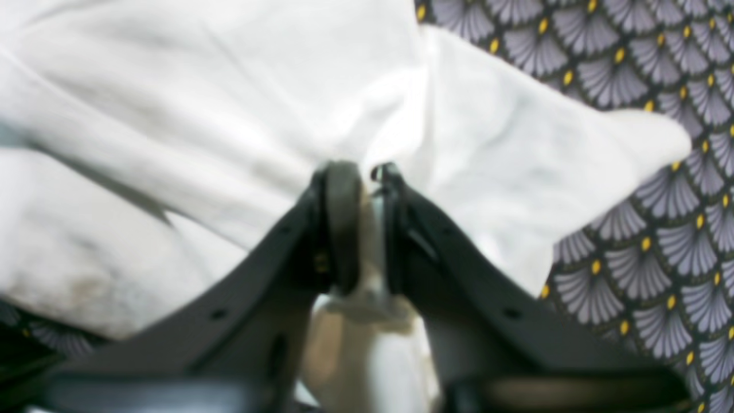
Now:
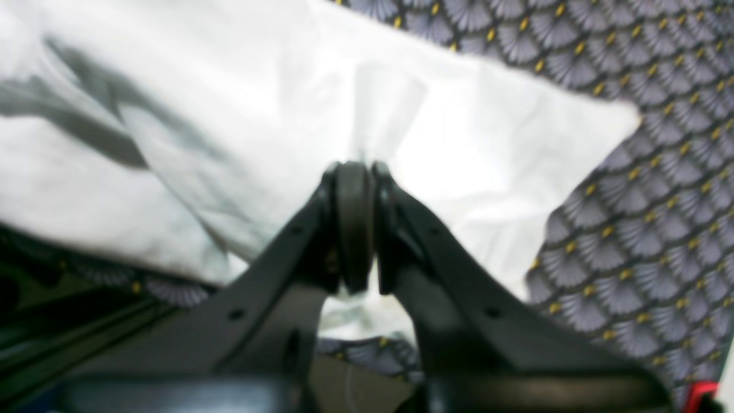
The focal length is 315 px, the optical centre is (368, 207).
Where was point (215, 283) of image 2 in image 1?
[96, 332]
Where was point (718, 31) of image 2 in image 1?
out of view
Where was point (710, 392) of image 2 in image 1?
out of view
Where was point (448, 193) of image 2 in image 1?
hidden
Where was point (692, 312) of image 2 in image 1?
out of view
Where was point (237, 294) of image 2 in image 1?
on the gripper
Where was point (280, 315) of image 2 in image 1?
on the gripper
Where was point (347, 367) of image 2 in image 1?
out of view
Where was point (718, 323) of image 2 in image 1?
out of view
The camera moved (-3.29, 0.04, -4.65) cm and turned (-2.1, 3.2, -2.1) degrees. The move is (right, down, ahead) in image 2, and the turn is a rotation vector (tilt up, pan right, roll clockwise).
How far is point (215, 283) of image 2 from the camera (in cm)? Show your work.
In image 1: (96, 332)
Lens distortion: small
Corrected for the turn = (96, 332) rotated by (2.1, -3.2, 2.1) degrees = (63, 314)
Disparity in x = 63 − 215 = -152 px
Pixels from centre = 63 − 368 = -305 px
Depth = (focal length × move right − pixels from centre × move ahead) / disparity = (315 × (-3.29) − (-305) × (-4.65)) / (-152) = (-1036.35 − 1418.25) / (-152) = -2454.6 / (-152) = 16.1 cm
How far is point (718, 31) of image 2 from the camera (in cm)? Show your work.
In image 1: out of view, so can't triangulate
Estimated depth ≈ 21.7 cm
